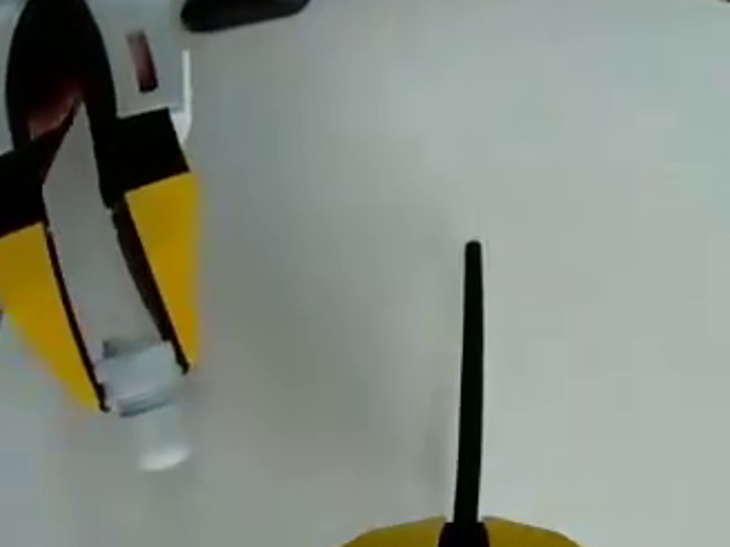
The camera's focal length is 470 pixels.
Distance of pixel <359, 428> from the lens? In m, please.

0.144

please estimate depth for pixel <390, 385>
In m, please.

0.151

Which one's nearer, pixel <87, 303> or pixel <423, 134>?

pixel <87, 303>

